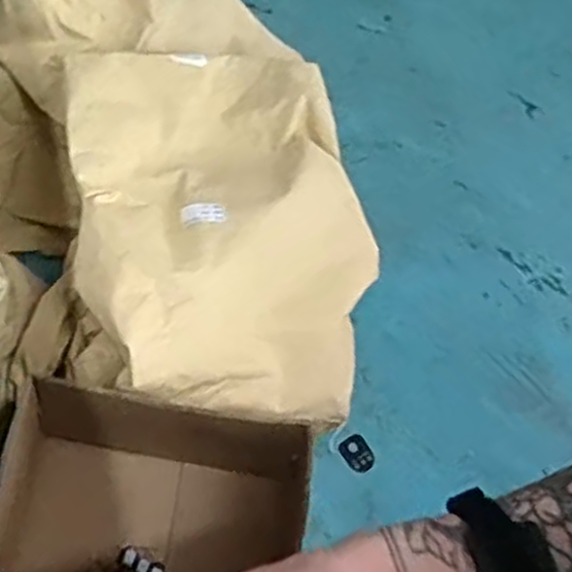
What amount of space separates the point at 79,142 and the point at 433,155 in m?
0.723

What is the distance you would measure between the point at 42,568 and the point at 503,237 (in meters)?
0.911

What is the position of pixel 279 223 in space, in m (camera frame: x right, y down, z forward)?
(-0.012, -0.090, 1.069)

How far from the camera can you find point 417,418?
1192 millimetres

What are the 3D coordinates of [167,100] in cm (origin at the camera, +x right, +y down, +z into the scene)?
(-18.0, -28.2, 111.4)

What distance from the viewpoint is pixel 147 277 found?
90.1 cm

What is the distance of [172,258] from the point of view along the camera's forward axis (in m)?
0.921

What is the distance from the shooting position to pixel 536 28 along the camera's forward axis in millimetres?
1659

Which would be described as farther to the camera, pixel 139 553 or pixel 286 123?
pixel 286 123

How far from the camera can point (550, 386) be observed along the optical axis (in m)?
1.248

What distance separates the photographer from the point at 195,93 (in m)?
1.144

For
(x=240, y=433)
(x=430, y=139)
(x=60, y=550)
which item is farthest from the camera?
(x=430, y=139)

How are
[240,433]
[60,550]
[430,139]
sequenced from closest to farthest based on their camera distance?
[240,433]
[60,550]
[430,139]

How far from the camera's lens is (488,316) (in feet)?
4.253

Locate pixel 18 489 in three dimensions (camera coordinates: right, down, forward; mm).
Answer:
(-348, 260, 980)

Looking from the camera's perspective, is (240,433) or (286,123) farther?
(286,123)

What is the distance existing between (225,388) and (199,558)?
0.229 meters

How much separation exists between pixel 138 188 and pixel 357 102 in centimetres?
60.6

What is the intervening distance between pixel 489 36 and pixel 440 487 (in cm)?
97.1

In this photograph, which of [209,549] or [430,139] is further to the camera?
[430,139]

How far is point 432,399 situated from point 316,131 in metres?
0.442

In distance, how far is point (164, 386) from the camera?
0.892m

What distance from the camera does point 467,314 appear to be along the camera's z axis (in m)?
1.288
